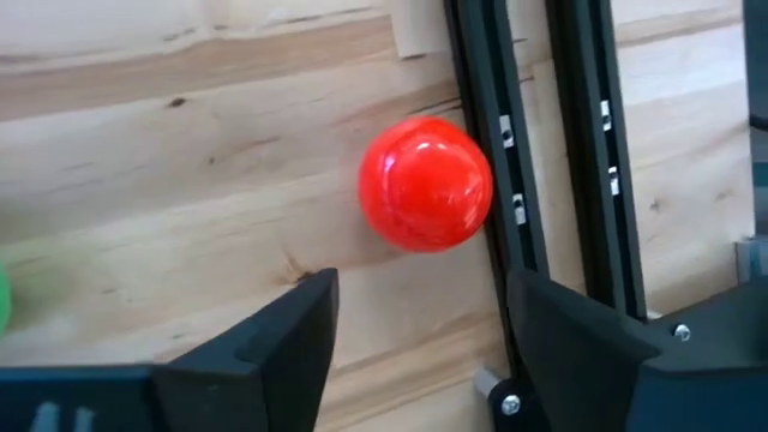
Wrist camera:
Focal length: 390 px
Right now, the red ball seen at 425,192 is 4.8 cm from the gripper tips.
